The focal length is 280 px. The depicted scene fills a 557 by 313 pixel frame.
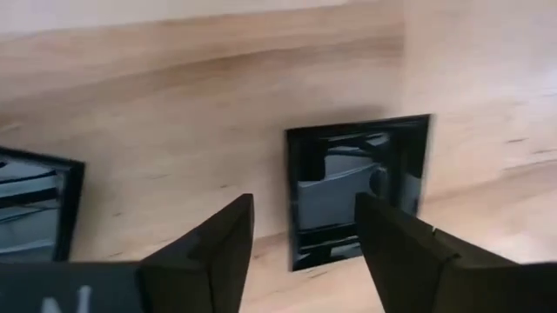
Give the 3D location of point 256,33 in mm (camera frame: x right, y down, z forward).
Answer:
(-9, -44, 98)

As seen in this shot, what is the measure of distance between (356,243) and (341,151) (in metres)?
0.05

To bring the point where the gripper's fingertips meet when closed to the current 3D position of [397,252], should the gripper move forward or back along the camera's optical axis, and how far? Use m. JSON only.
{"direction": "back", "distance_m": 0.035}

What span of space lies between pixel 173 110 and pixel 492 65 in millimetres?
142

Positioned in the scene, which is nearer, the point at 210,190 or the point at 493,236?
the point at 210,190

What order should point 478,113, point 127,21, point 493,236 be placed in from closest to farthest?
1. point 127,21
2. point 478,113
3. point 493,236

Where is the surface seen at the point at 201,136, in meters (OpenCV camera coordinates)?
(-0.030, -0.008, 0.106)

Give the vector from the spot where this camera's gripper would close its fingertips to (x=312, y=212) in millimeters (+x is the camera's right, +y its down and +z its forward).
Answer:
(2, 2, 3)

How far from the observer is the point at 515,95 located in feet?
0.46

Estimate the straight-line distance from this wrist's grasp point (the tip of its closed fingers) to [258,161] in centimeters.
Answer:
2.7

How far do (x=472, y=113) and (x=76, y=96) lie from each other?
166 millimetres

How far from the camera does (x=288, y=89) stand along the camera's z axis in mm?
108

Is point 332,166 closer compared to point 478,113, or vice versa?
point 332,166

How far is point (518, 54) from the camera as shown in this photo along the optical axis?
131 mm

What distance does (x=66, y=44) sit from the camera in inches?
3.35

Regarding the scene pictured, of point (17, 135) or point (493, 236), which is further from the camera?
point (493, 236)

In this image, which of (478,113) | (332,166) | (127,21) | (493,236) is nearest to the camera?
(127,21)

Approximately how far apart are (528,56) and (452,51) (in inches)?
1.76

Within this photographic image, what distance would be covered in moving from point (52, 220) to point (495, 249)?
0.23 meters

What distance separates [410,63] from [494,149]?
75 mm

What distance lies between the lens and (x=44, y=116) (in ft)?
0.29

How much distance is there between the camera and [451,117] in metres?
0.13

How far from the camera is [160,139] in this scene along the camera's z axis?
0.334ft

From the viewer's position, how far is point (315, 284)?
147mm

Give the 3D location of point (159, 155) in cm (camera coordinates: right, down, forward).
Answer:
(-4.5, -0.1, 10.4)

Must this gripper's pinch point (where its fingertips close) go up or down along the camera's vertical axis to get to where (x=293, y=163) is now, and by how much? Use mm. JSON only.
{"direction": "up", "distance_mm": 18}

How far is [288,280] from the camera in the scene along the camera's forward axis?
0.14 metres
